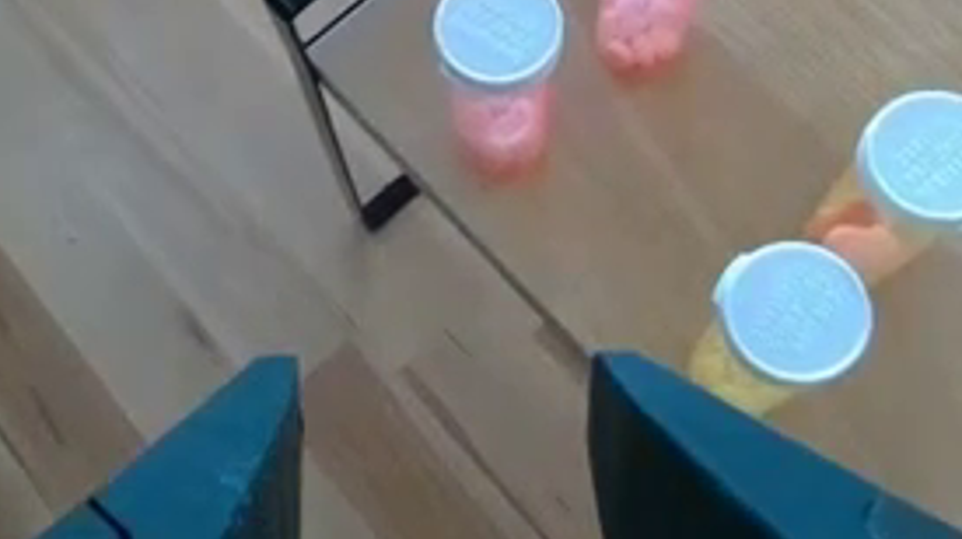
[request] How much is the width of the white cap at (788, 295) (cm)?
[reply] 2.7cm
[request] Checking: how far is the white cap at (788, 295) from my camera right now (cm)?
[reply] 20.9cm
